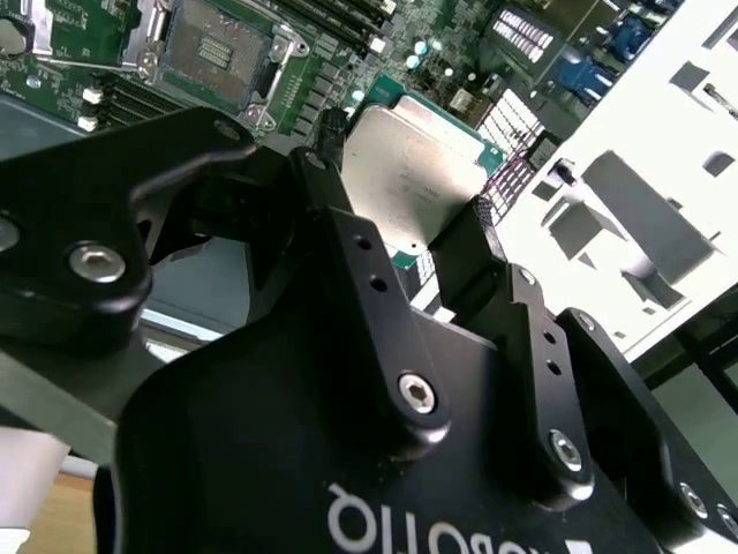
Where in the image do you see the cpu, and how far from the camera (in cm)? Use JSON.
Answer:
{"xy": [415, 173], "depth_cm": 14.9}

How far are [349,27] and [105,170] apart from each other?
0.806 ft

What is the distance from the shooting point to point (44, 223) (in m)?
0.064

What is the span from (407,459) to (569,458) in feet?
0.094

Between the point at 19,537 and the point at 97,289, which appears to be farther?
the point at 19,537

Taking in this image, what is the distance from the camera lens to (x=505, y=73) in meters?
0.283

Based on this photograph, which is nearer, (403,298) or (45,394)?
(45,394)

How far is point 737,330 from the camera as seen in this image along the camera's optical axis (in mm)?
1469

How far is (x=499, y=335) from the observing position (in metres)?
0.108

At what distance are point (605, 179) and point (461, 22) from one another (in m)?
0.166

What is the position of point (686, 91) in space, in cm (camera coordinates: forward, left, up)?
(31.8, -22.5, 12.9)

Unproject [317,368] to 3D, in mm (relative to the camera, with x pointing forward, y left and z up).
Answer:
(73, 8, -15)

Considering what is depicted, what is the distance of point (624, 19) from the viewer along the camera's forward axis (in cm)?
18.8

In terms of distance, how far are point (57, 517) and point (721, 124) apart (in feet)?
4.744

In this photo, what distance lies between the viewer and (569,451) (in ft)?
0.249

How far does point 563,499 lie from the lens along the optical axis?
72 millimetres

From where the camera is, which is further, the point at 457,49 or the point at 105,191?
the point at 457,49

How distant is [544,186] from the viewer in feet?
0.625
